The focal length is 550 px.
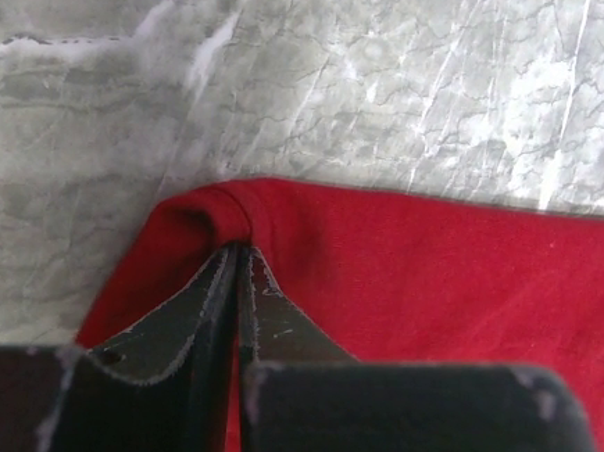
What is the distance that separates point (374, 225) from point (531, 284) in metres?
0.085

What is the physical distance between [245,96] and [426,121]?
62mm

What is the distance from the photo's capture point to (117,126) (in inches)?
4.96

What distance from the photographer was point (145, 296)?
0.143 metres

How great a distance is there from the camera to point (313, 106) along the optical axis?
0.149m

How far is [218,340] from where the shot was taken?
0.086 metres

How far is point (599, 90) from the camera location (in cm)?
20.4

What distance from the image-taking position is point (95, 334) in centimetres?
14.1

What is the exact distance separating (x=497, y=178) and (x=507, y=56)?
0.139 ft

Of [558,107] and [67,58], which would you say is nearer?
[67,58]

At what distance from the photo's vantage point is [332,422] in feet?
0.105

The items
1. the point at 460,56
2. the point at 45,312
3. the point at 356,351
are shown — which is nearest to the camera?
the point at 45,312

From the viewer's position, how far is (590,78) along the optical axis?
0.199 meters

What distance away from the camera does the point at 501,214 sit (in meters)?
0.200

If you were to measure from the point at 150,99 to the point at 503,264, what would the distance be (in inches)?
5.69

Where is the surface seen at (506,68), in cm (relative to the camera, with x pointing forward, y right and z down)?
(17.8, 6.6, -5.1)

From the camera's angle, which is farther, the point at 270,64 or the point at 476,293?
the point at 476,293

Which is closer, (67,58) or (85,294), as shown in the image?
(67,58)

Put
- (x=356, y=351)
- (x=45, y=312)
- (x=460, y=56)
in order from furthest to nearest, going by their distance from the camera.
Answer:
1. (x=356, y=351)
2. (x=460, y=56)
3. (x=45, y=312)

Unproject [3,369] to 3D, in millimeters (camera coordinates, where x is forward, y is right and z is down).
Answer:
(32, -18, 9)

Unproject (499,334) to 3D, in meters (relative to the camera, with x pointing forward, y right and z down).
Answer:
(0.226, 0.078, 0.043)

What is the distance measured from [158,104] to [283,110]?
0.034 m

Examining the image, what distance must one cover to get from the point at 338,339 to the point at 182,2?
0.379ft
